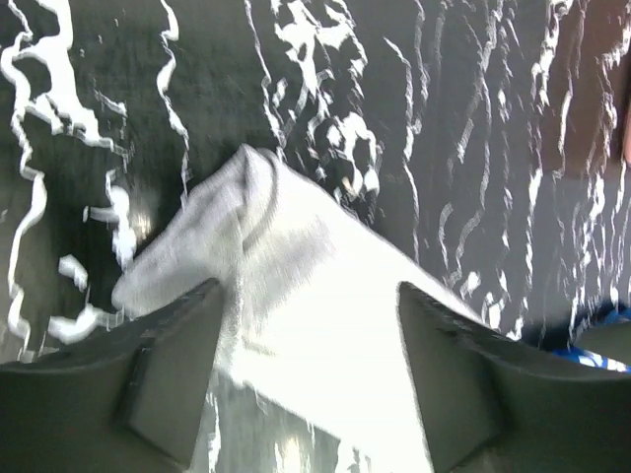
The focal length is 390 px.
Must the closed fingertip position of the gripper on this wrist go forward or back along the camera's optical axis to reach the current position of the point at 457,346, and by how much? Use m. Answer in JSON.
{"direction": "back", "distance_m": 0.059}

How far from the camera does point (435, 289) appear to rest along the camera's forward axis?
9.51 inches

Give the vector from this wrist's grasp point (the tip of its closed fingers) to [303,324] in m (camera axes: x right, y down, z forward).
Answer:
(-0.004, 0.019, 0.024)

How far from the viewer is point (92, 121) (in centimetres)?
13.8

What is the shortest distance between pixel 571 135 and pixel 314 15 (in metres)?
0.269

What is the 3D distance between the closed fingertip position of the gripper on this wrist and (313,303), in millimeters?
25

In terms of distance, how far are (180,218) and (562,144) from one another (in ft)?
1.053

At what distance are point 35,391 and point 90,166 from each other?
11.0cm

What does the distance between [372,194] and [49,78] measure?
0.153m

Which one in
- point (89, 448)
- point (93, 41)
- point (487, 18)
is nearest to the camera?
point (89, 448)

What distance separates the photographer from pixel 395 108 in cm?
21.6

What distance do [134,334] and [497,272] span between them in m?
0.279

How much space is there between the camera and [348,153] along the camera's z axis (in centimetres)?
20.3

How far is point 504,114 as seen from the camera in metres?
0.273

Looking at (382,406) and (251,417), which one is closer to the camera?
(251,417)

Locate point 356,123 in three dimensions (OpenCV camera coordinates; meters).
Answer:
(0.021, -0.061, 0.203)

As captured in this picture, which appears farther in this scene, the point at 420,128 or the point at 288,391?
the point at 420,128

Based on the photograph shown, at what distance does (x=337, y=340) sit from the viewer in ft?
0.613

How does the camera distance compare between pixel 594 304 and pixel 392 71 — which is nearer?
pixel 392 71

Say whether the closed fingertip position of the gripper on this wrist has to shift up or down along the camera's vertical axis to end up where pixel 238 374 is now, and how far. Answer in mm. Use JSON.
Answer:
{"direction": "down", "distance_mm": 41}

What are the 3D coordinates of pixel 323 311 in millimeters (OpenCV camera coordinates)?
(3, 33, 178)

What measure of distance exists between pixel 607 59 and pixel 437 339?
0.383m

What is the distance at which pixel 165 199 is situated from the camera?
15.6 centimetres

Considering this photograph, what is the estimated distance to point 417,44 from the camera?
8.56 inches

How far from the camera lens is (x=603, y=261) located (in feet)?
1.349

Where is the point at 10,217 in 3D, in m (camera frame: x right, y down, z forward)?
(-0.104, -0.008, 0.129)

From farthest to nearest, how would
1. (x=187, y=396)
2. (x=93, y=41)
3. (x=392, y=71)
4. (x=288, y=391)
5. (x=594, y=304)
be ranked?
1. (x=594, y=304)
2. (x=392, y=71)
3. (x=288, y=391)
4. (x=93, y=41)
5. (x=187, y=396)
